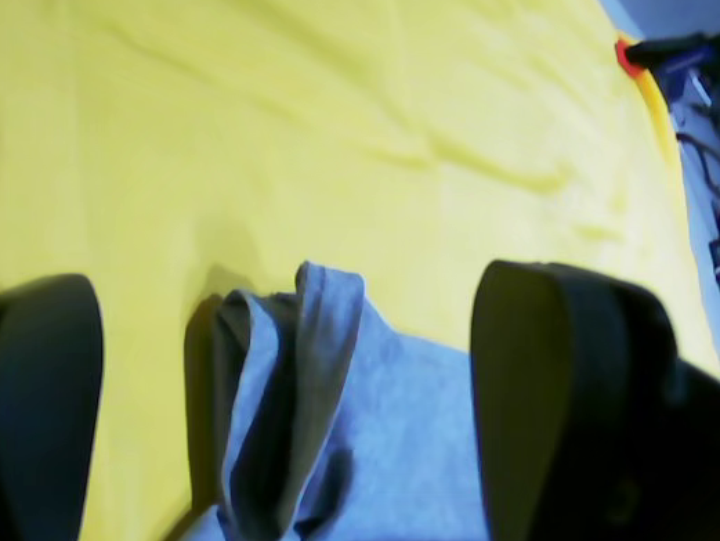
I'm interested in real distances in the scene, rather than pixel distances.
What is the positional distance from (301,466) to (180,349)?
0.05m

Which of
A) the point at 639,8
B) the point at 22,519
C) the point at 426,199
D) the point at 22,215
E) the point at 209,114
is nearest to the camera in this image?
the point at 22,519

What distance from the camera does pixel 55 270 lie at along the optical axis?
19.8 cm

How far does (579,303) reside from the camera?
0.08 m

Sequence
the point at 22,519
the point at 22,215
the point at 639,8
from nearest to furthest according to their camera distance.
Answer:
the point at 22,519, the point at 22,215, the point at 639,8

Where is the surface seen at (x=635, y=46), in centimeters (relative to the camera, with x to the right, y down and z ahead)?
(32.3, -26.2, 95.8)

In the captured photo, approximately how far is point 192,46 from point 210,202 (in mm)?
60

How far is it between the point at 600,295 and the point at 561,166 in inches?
21.09

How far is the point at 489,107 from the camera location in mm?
506

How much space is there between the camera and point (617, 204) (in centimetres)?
70.9

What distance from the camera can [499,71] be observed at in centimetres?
54.1

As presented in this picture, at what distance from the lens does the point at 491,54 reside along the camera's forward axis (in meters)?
0.54

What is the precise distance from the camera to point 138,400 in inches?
8.13

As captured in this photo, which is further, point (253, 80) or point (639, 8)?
point (639, 8)

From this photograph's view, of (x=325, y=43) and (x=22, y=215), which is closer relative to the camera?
(x=22, y=215)

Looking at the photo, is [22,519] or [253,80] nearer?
[22,519]

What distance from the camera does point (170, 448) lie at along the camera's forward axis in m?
0.21

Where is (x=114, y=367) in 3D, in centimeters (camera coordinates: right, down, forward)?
(-6.9, 2.7, 20.3)

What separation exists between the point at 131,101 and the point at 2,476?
0.608ft

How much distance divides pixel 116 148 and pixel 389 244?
0.484ft

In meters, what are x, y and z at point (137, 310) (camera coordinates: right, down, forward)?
(-0.066, 0.012, 0.217)

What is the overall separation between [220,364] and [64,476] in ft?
0.44

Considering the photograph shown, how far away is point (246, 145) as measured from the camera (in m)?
0.28
